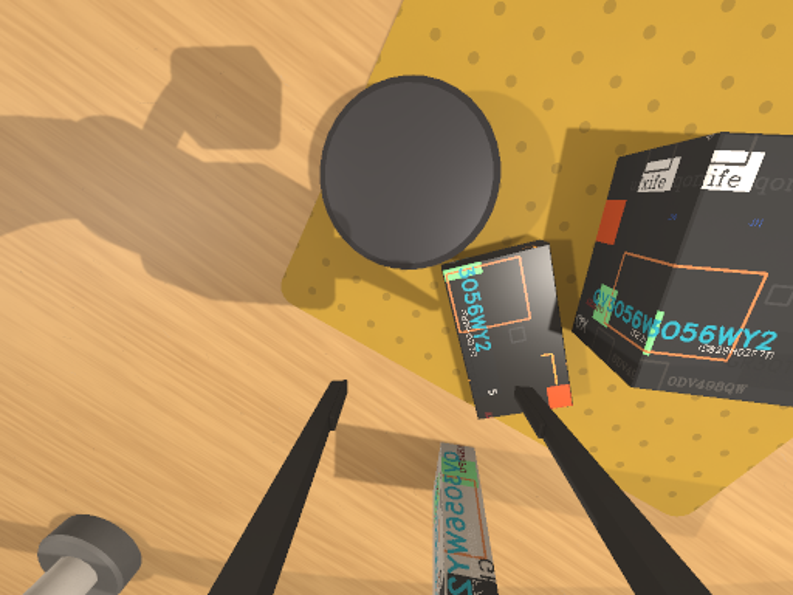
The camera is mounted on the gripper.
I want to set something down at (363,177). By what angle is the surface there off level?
0 deg

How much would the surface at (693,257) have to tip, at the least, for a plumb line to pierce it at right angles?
0 deg

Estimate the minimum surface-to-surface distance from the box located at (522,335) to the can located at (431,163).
0.006 meters

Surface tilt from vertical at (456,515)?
0 deg

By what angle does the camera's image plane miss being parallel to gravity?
71 deg

